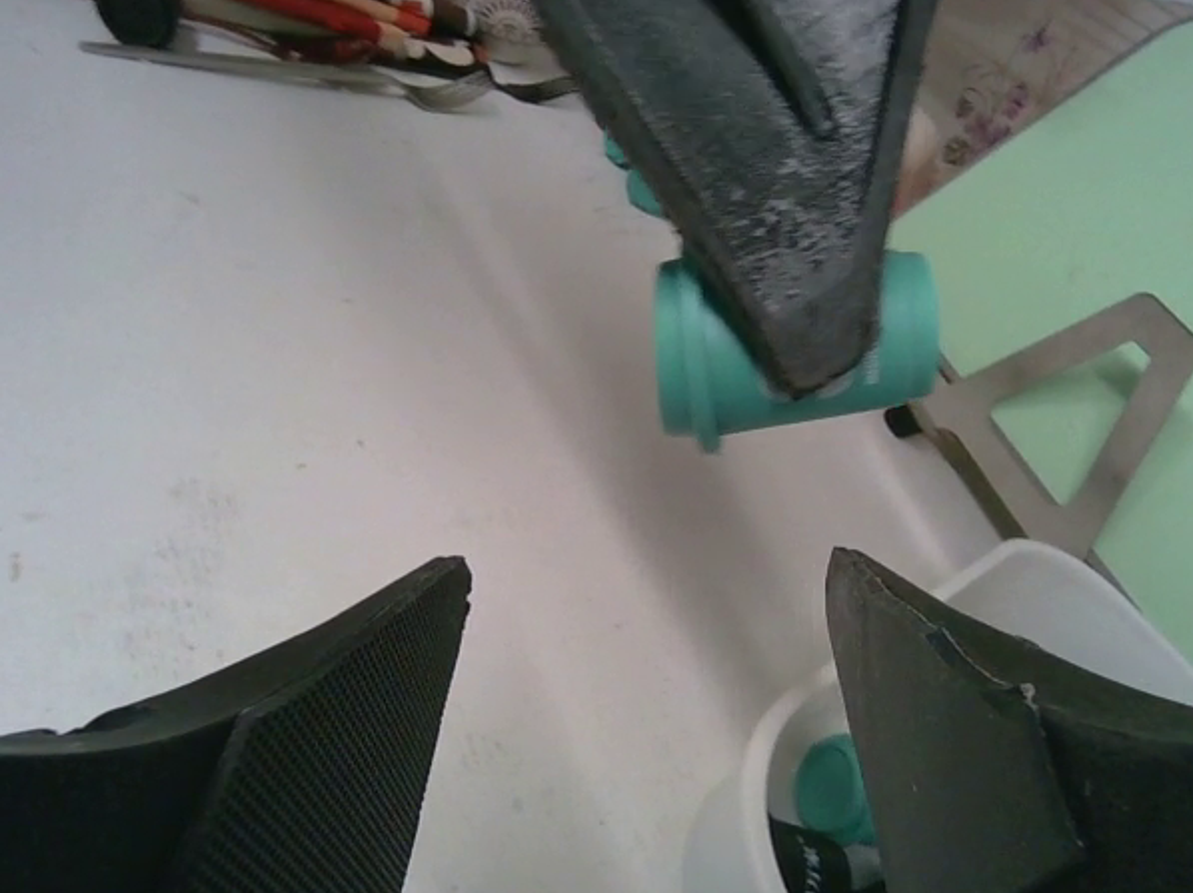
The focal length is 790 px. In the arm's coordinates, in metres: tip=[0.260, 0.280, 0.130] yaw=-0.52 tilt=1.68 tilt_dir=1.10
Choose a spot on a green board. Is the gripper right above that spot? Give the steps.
Green board: pixel (1140, 188)
Going straight down, the gripper lands at: (615, 572)
Gap right in the picture ≈ 0.277 m
Gap up in the picture ≈ 0.325 m
Picture right, in the arm's axes = (cos(yaw), sin(yaw)) = (cos(-0.52), sin(-0.52)) = (0.868, -0.497)
Picture up, in the arm's axes = (-sin(yaw), cos(yaw)) = (0.497, 0.868)
Move = gap right × picture right + gap up × picture up = 0.277 × (0.868, -0.497) + 0.325 × (0.497, 0.868) = (0.402, 0.144) m
New position = tip + move = (0.260, 0.280) + (0.402, 0.144) = (0.662, 0.424) m
Distance to move = √(0.402² + 0.144²) = 0.427 m
Lined up (within 0.02 m)? 0.427 ≥ 0.02, so no
